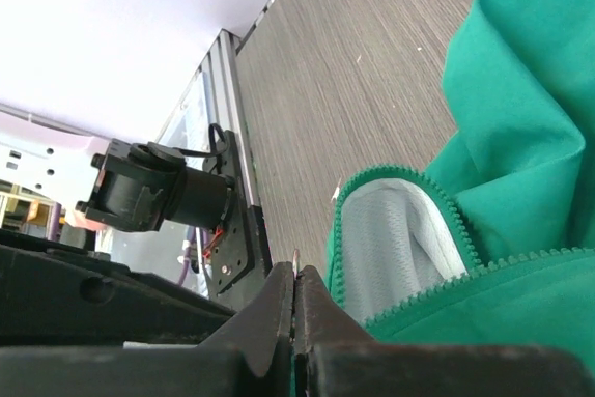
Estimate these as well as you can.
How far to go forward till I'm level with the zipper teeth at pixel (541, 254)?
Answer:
1.2 centimeters.
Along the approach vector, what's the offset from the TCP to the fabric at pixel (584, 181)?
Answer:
4.2 centimeters.
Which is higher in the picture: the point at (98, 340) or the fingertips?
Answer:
The fingertips.
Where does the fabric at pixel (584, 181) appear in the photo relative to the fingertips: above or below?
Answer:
Above.
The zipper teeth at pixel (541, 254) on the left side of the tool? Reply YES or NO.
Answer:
NO.
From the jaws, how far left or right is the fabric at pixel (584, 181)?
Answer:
Right 11.5 centimeters.
